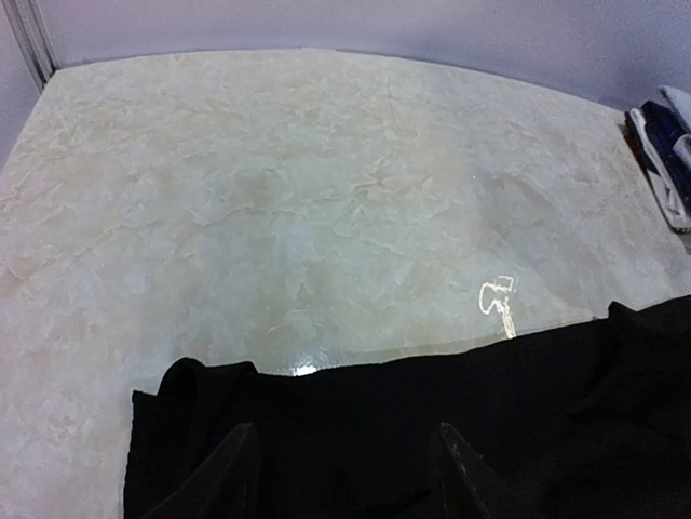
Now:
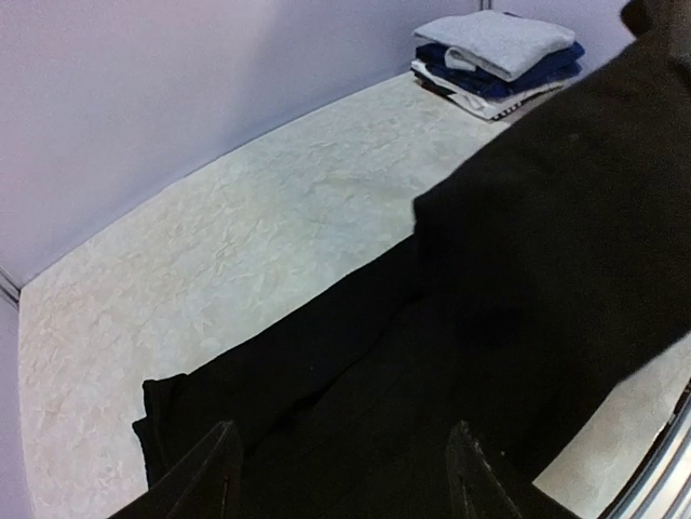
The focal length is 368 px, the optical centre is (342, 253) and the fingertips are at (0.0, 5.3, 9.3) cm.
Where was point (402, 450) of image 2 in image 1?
out of view
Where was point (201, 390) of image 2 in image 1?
[275, 416]
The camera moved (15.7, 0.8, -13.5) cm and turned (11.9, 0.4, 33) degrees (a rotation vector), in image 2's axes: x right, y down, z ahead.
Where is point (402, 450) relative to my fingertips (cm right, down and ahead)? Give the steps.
In image 1: out of view, so can't triangulate
Depth by eye ≈ 26.3 cm
Right of the camera ≈ 4.7 cm
Down from the camera ≈ 15.7 cm
From the fingertips = (right, down, depth) − fingertips = (4.7, 15.7, 26.3) − (0.0, 5.3, 9.3) = (4.7, 10.4, 17.0) cm
Between the fingers? no
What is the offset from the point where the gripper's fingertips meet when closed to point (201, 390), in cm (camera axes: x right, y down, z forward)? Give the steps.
In image 1: (275, 416)
Lens distortion: too large to triangulate
Depth by eye ≈ 30.6 cm
Right of the camera ≈ -13.0 cm
Down from the camera ≈ 12.6 cm
From the fingertips = (right, down, depth) − fingertips = (-13.0, 12.6, 30.6) − (0.0, 5.3, 9.3) = (-13.0, 7.3, 21.3) cm
Between the fingers? no
